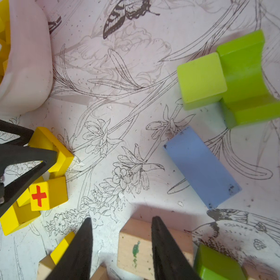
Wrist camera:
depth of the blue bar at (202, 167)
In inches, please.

5.1

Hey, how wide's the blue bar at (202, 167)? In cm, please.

2.9

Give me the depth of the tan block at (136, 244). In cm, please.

13.2

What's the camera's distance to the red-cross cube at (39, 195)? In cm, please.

17.5

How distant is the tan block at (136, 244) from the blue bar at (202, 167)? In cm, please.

8.1

